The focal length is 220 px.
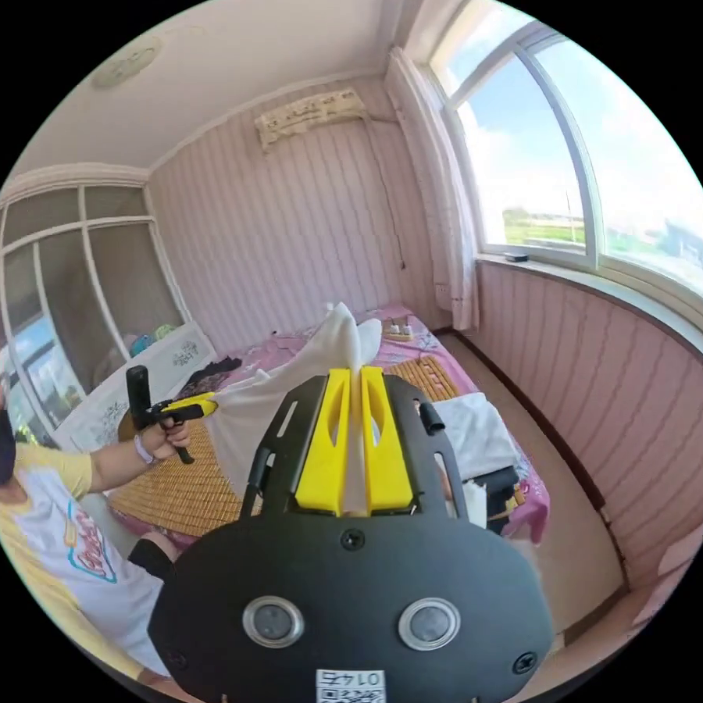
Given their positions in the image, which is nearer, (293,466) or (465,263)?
(293,466)

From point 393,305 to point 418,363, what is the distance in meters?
1.107

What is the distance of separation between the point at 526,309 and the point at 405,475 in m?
1.540

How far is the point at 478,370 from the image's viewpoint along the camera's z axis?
175.4cm

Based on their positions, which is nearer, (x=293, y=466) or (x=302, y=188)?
(x=293, y=466)

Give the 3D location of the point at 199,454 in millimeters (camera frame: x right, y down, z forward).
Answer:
(-780, 511, 882)

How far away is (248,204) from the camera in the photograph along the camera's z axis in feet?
5.529

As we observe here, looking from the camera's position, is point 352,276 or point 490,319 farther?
point 352,276

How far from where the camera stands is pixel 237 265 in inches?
75.62

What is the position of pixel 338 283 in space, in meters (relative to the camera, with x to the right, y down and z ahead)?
(-0.127, -0.659, 2.091)

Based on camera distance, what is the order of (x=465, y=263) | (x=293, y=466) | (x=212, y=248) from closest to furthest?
(x=293, y=466) → (x=465, y=263) → (x=212, y=248)

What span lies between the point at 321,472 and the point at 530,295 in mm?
1518

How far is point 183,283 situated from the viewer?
1910 mm

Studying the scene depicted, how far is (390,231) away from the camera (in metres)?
1.915

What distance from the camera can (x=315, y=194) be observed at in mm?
1716

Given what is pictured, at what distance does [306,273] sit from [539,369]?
2060 millimetres

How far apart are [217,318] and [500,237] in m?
2.789

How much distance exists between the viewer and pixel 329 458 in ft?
0.221

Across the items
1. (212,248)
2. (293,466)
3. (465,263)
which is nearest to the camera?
(293,466)

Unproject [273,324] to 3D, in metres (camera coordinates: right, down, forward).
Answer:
(-0.811, -0.287, 2.206)

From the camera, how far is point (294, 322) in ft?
7.266

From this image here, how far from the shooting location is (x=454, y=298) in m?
1.649

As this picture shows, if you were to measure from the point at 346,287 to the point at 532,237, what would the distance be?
165.4cm
